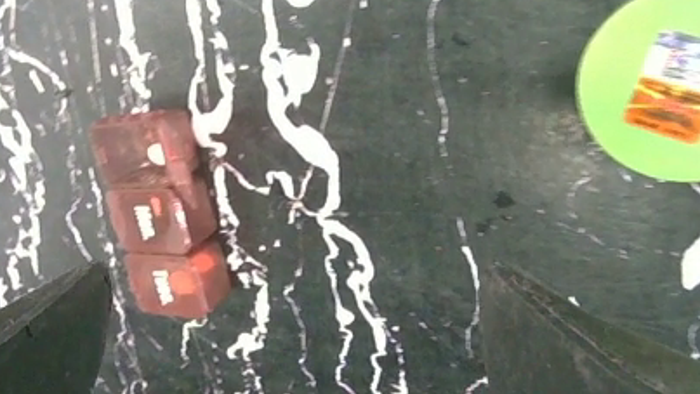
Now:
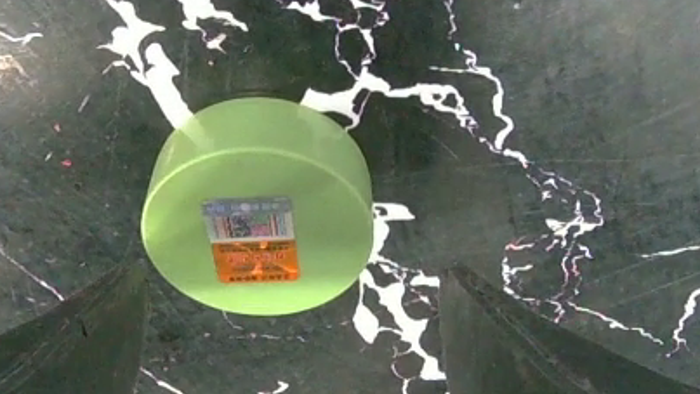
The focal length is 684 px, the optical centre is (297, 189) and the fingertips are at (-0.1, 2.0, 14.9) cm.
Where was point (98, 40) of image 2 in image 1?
out of view
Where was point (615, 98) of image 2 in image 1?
out of view
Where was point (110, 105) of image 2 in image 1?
out of view
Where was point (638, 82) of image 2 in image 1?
out of view
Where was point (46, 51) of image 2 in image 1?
out of view
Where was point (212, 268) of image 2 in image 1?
[626, 102]
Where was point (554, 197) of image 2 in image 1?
out of view
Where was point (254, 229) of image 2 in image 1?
[688, 74]
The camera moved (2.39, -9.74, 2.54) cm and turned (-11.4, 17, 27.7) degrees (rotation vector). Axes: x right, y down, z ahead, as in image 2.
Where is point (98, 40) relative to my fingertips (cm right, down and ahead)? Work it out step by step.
Match in image 1: out of view, so can't triangulate
Depth ≈ 13.4 cm
Right of the camera = (x - centre x) * depth / focal length = (98 - 297) * 13.4 / 684 = -3.9 cm
Down from the camera = (y - centre y) * depth / focal length = (40 - 189) * 13.4 / 684 = -2.9 cm
From the fingertips = (right, down, depth) - fingertips = (-3.9, -2.9, 13.4) - (-0.1, 2.0, 14.9) = (-3.8, -4.9, -1.5) cm
Is that point where the fingertips would close? no
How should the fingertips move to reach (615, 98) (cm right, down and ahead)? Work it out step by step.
Match in image 1: out of view, so can't triangulate
Depth ≈ 14.1 cm
Right of the camera = (x - centre x) * depth / focal length = (615 - 297) * 14.1 / 684 = 6.6 cm
Down from the camera = (y - centre y) * depth / focal length = (98 - 189) * 14.1 / 684 = -1.9 cm
From the fingertips = (right, down, depth) - fingertips = (6.6, -1.9, 14.1) - (-0.1, 2.0, 14.9) = (6.7, -3.9, -0.8) cm
Is that point where the fingertips would close? no
